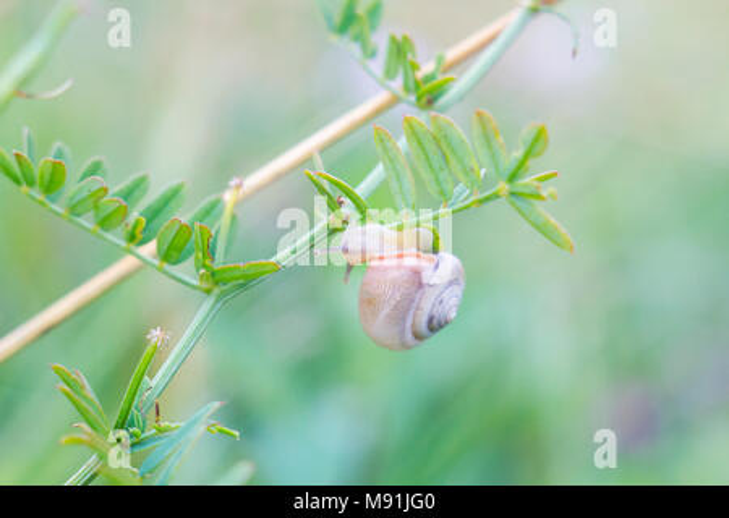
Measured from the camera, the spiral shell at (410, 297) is 14 cm away.
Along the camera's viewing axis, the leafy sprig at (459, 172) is 14 cm out.
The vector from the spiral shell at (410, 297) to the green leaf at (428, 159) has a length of 2 cm.
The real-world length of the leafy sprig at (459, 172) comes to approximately 3 cm.
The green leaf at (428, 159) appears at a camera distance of 14 cm.
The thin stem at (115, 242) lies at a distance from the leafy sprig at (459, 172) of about 4 cm.
